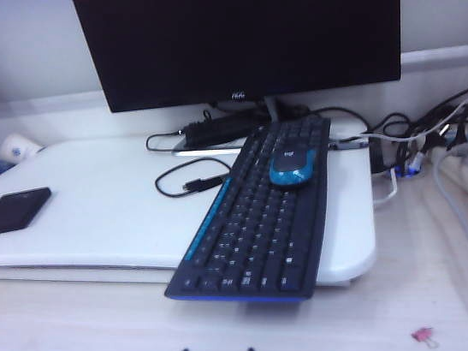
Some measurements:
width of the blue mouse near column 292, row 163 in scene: 5 cm
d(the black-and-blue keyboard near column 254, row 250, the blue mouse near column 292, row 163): 14 cm
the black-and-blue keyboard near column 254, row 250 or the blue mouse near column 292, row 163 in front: the black-and-blue keyboard
